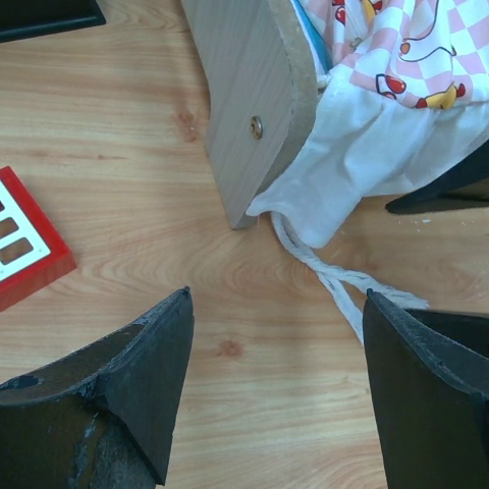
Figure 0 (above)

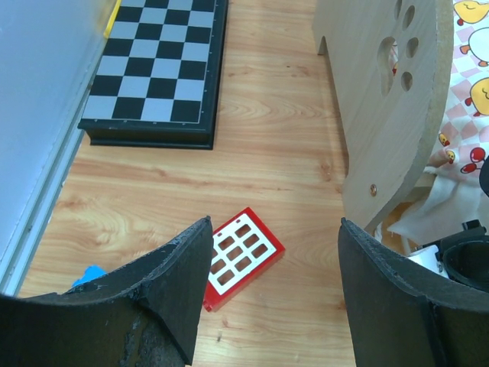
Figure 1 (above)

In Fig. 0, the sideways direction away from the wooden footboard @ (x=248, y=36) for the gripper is right.
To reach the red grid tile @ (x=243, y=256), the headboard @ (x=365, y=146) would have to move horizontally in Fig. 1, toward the left.
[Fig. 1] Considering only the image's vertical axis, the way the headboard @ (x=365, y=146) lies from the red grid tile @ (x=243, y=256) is up.
